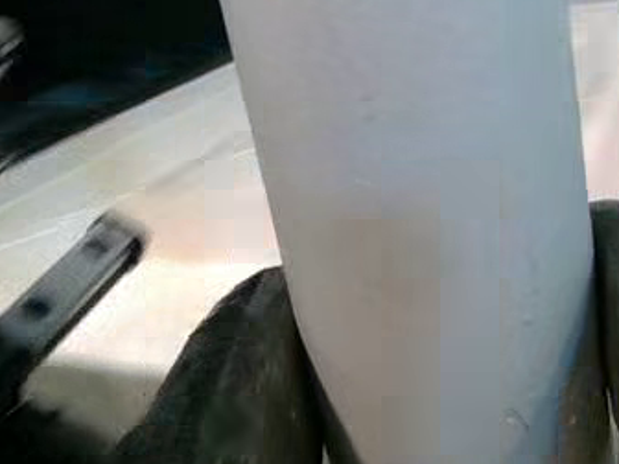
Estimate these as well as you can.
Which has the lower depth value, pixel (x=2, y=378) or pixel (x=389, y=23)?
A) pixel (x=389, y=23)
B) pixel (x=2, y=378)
A
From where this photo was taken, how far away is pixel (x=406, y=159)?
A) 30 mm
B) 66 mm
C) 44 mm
B
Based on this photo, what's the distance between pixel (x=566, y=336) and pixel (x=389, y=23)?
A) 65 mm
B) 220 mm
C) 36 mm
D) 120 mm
C
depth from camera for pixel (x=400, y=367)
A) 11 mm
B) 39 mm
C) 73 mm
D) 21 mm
C
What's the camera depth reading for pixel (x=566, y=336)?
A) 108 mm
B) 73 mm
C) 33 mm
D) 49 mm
B
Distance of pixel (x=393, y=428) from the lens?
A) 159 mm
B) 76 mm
B
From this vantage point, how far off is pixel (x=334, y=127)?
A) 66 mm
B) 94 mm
A
